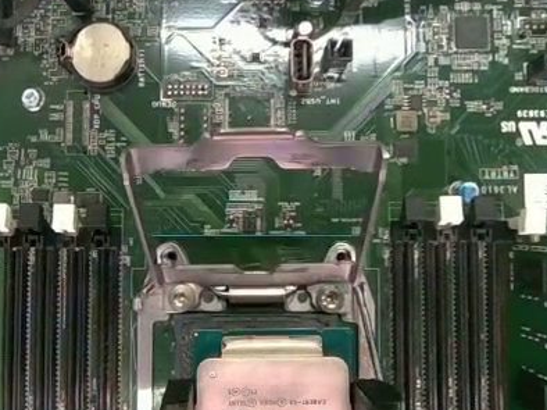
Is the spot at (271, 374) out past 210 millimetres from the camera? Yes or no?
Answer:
no
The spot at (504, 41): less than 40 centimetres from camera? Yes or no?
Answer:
yes
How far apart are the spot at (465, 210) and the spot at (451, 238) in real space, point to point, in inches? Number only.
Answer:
0.4
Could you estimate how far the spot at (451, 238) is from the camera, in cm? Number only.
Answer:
17.7
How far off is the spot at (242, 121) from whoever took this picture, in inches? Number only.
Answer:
7.1
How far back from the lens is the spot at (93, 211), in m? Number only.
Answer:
0.160
